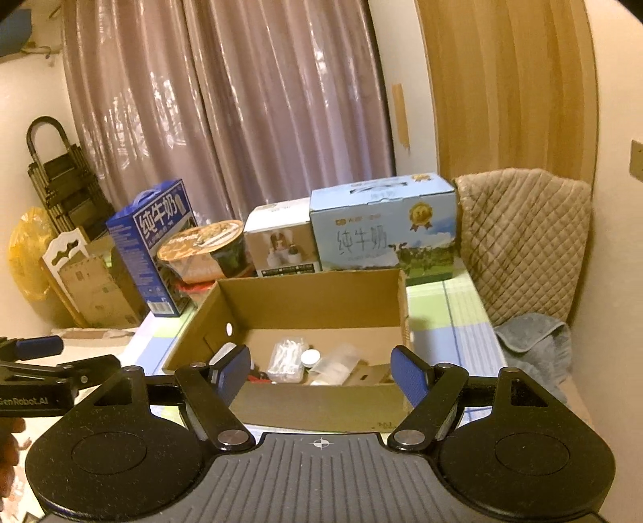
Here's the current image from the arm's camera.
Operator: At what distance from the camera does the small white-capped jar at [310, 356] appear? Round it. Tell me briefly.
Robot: Maybe 19 inches.
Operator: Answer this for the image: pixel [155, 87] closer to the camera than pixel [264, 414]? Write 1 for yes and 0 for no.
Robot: 0
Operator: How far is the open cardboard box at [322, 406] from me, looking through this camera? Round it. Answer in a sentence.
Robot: The camera is 13 inches from the open cardboard box at [322, 406].
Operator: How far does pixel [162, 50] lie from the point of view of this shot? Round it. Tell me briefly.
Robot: Maybe 41 inches.
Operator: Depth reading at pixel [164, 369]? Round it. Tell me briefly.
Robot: I'd say 15 inches.
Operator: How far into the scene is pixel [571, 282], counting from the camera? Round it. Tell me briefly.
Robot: 25 inches or so.
